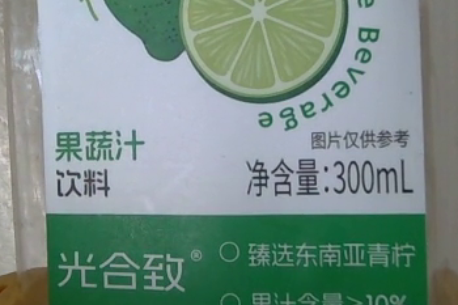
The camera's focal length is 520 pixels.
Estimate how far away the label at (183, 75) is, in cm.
7.2
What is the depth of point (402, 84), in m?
0.07
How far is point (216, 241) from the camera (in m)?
0.07
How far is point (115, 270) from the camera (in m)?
0.07
